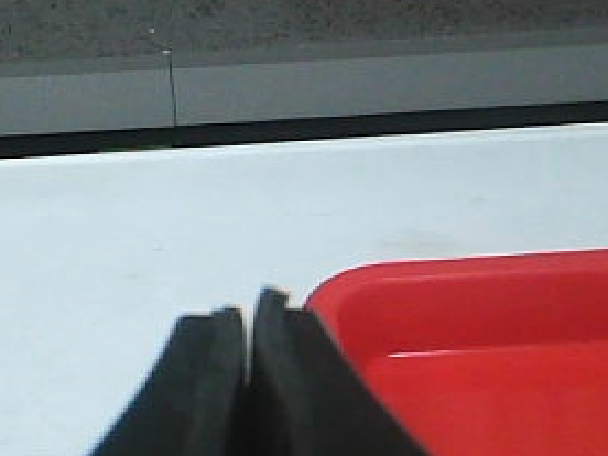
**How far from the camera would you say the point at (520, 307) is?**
43.6 cm.

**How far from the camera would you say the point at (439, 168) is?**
58.5 cm.

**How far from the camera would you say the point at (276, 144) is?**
61.4 cm.

